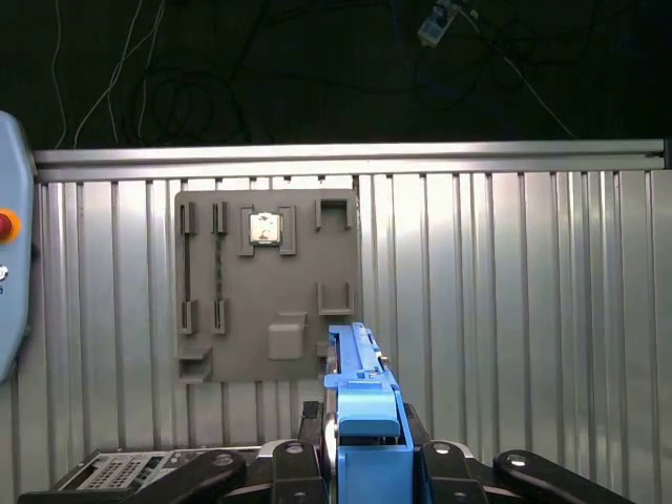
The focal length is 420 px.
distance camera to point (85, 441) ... 468 millimeters
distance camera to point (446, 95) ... 1326 millimeters
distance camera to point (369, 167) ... 485 millimeters
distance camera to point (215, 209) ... 447 millimeters
